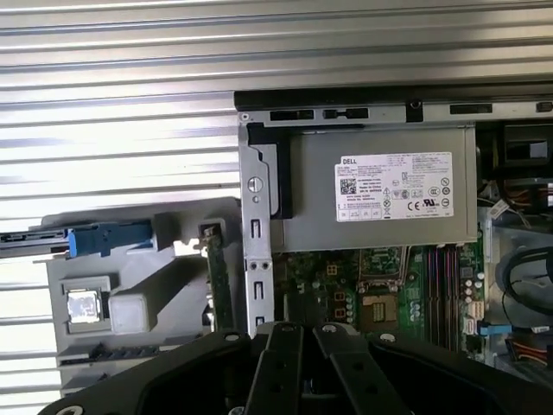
> How wide is the small silver chip located at (83, 302), for grasping purposes (m)? Just the number.
0.034
